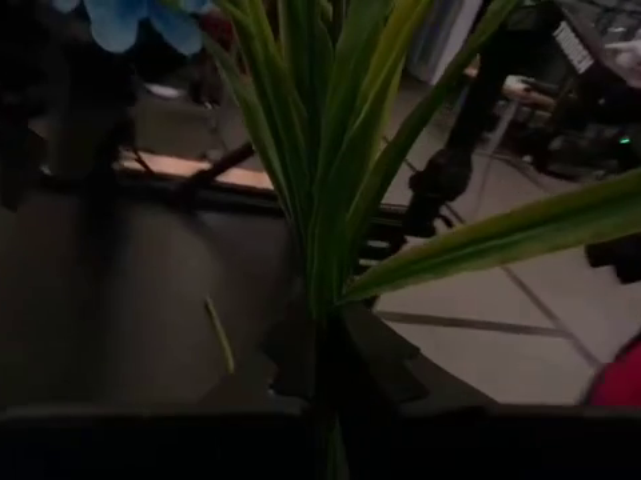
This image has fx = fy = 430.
1. What depth would a depth sensor at the camera report for the long leaves at pixel 298,120 (meters)? Answer in JSON.
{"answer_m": 0.100}
2. How much more distant than the spot at 393,364 is the spot at 86,356 (meters)? Answer in JSON.
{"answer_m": 0.347}
3. From the camera, how far is the spot at 395,226 (meters)? Answer in JSON.
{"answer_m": 0.863}
4. Of the spot at 152,178 and the spot at 597,332, is the latter farther from the camera? Answer in JSON.
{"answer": true}
